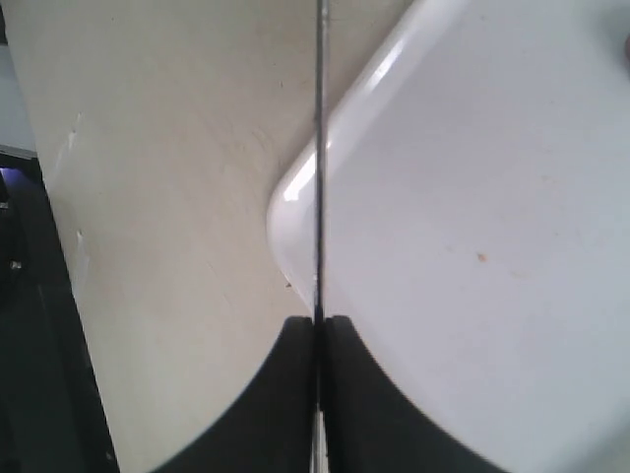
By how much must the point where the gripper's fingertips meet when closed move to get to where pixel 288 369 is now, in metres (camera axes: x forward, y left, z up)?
(-0.030, 0.006, 0.006)

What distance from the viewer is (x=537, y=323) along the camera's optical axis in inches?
6.90

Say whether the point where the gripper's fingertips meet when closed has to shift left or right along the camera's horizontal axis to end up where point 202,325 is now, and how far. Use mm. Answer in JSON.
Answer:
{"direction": "left", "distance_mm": 68}

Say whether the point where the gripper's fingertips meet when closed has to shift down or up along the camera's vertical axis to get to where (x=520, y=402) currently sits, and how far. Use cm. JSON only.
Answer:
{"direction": "down", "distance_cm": 3.2}

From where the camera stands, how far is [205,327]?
289mm

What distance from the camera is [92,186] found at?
15.87 inches

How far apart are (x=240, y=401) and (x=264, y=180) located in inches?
8.10

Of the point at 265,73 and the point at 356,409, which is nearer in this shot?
the point at 356,409

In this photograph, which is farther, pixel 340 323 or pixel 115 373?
pixel 115 373

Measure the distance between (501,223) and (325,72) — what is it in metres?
0.128

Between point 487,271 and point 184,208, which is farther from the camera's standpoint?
point 184,208

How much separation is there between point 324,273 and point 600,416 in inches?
4.90

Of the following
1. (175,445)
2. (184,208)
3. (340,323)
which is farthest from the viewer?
(184,208)

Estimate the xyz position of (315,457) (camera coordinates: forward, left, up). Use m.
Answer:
(0.225, -0.001, -0.110)

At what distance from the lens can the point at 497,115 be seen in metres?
0.197

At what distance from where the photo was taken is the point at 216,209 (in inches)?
11.85

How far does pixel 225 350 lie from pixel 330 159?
0.123 m

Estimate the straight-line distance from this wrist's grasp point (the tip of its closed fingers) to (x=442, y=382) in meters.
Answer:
0.094

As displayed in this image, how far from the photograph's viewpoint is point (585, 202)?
0.172 meters

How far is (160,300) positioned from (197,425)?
0.274 feet

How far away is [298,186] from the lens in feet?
0.829

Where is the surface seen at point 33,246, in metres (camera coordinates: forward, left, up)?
(0.417, 0.237, -0.025)

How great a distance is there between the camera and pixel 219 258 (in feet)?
0.956

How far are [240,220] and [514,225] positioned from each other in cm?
15.6

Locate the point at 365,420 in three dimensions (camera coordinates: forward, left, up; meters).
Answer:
(0.074, -0.008, -0.030)

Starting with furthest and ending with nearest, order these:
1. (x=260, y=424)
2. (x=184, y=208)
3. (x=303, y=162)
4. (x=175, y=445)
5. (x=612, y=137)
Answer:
(x=184, y=208)
(x=175, y=445)
(x=303, y=162)
(x=612, y=137)
(x=260, y=424)

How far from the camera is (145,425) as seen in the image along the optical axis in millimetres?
309
